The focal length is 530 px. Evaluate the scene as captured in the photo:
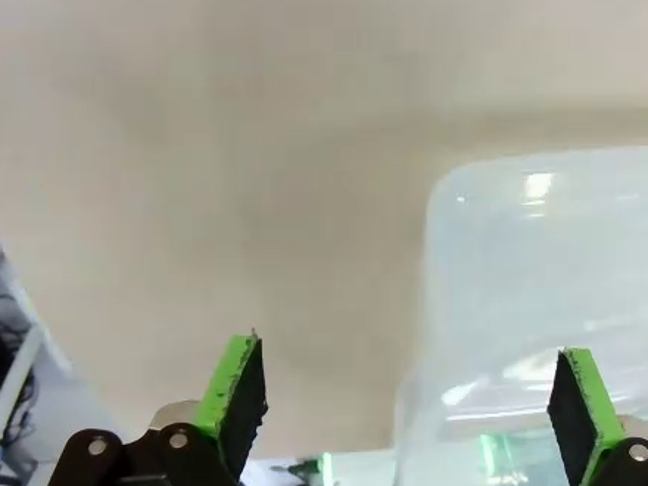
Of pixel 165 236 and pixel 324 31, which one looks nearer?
pixel 324 31

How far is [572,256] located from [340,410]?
145mm

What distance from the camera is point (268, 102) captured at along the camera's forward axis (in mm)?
177

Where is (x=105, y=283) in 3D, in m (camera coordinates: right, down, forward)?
(-0.099, 0.019, 0.229)

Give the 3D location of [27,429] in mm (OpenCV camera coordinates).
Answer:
(-996, 616, 1515)

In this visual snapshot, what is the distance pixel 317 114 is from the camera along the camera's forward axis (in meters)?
0.179

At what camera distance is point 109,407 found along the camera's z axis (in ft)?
0.947

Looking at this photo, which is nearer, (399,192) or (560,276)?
(399,192)

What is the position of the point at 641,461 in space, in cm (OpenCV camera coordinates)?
(6.0, 4.3, 8.4)

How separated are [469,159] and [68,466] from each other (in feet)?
0.524

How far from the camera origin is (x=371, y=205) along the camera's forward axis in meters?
0.201

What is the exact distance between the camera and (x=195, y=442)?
0.098m

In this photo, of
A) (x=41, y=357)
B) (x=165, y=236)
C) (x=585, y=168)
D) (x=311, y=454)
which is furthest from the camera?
(x=41, y=357)

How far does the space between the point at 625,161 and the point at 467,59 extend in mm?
78

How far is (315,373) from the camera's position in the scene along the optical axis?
0.854 ft

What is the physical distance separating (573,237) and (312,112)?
120 millimetres

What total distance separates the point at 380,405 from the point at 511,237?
121 millimetres

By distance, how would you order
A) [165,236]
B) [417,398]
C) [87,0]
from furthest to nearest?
1. [417,398]
2. [165,236]
3. [87,0]

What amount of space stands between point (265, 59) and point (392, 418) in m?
0.204

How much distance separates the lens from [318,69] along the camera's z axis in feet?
0.557

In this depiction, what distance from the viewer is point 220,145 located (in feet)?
0.614

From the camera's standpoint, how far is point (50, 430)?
6.405 feet

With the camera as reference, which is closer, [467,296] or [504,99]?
[504,99]
